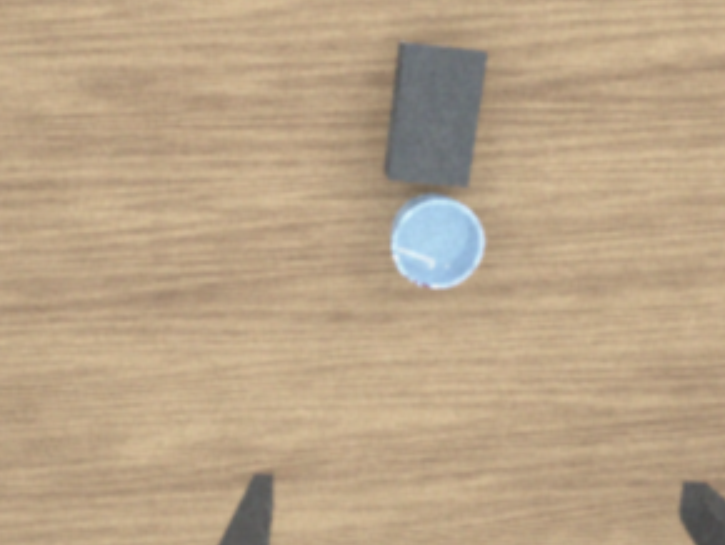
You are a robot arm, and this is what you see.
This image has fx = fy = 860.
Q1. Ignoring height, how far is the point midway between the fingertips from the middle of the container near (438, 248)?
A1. 1.0 inches.

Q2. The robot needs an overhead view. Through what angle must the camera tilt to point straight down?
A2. 18°.

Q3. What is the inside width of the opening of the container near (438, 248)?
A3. 1.2 inches.

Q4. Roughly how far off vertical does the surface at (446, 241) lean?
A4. 89°.

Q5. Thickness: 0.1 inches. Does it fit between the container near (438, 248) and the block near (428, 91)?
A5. Yes.

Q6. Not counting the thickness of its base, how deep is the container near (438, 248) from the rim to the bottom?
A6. 0.6 inches.

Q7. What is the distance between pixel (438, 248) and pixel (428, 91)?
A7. 2.4 inches.

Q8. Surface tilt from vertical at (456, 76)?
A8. 90°.

